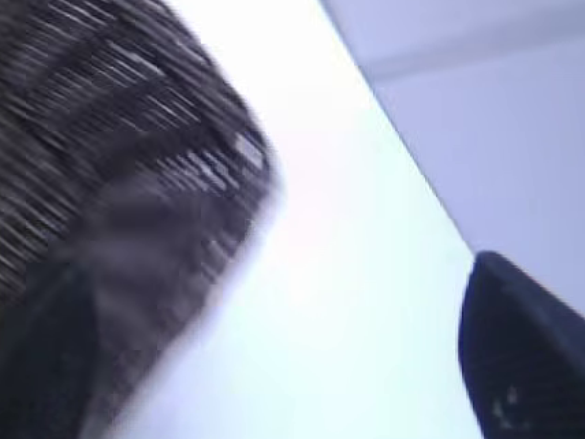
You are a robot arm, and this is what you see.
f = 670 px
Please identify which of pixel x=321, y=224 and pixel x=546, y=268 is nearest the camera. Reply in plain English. Of pixel x=321, y=224 and pixel x=546, y=268, nearest the camera position is pixel x=321, y=224.
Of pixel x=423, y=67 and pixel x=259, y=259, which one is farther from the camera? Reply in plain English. Of pixel x=259, y=259 and pixel x=423, y=67, the one with the larger depth is pixel x=423, y=67.
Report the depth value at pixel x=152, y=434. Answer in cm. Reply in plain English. From where the picture was taken, pixel x=152, y=434 is about 31.7 centimeters away.
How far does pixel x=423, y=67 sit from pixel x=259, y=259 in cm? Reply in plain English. The actual distance between pixel x=259, y=259 and pixel x=423, y=67 is close to 17.6 centimeters.
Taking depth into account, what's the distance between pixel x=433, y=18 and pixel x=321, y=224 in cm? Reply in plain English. Taking depth into account, pixel x=433, y=18 and pixel x=321, y=224 are 14.9 centimeters apart.
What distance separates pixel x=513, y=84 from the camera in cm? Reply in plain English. The depth of pixel x=513, y=84 is 39.4 centimeters.
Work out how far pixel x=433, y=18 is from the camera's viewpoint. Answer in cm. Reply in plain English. The camera is separated from pixel x=433, y=18 by 40.4 centimeters.
